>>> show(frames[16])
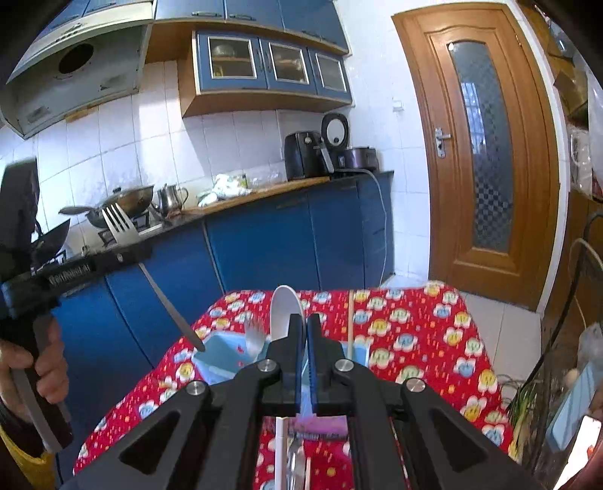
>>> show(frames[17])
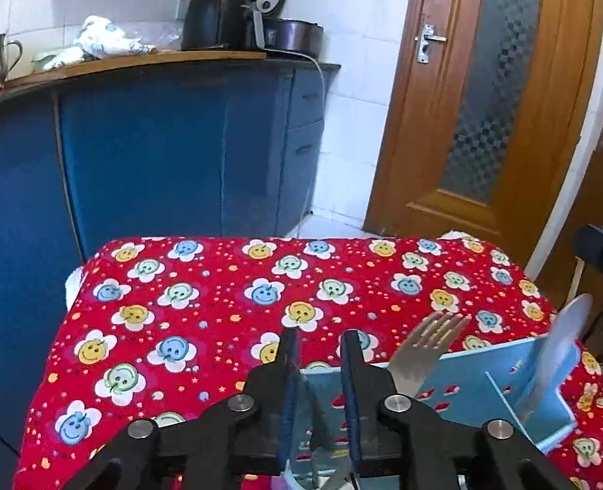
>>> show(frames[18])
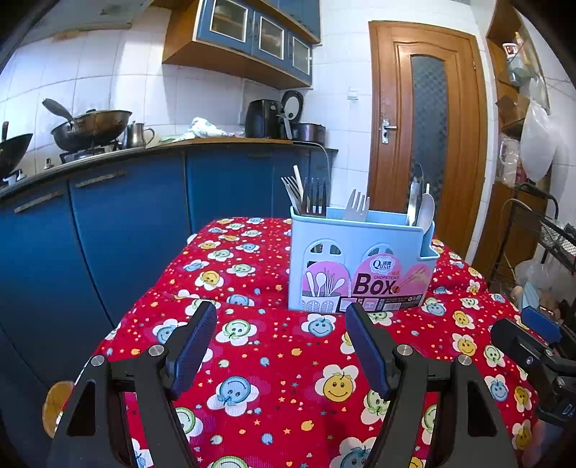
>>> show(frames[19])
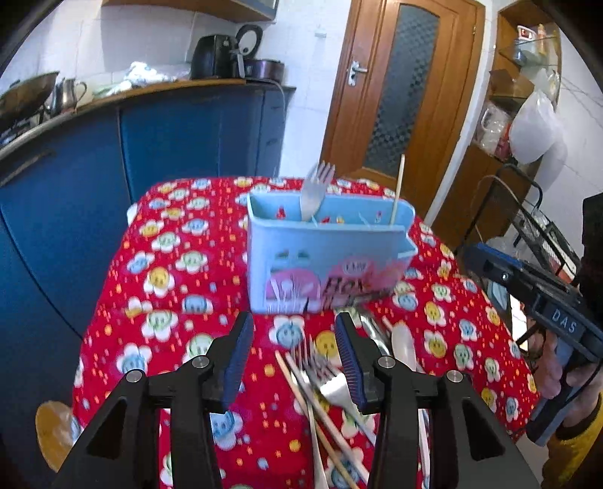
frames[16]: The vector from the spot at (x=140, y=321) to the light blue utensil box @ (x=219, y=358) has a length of 554 millimeters.
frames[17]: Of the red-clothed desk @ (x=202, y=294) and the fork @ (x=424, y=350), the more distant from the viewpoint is the red-clothed desk.
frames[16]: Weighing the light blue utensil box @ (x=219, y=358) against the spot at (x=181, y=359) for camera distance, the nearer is the light blue utensil box @ (x=219, y=358).
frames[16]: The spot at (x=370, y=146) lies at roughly 1421 millimeters from the camera.
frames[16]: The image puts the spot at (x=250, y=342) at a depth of 253 millimeters.
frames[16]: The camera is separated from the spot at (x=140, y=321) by 610 millimeters.
